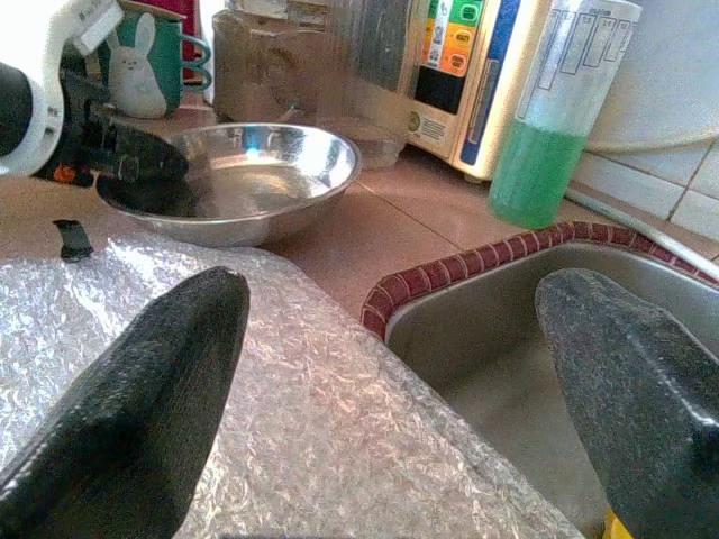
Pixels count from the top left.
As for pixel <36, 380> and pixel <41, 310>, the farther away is pixel <41, 310>.
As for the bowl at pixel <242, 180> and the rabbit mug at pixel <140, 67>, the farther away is the rabbit mug.
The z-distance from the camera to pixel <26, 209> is 10.9 inches.
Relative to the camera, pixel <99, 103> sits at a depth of 9.6 inches.
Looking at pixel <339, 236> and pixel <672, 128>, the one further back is pixel <672, 128>.
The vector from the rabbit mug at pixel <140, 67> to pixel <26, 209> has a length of 8.7 inches.
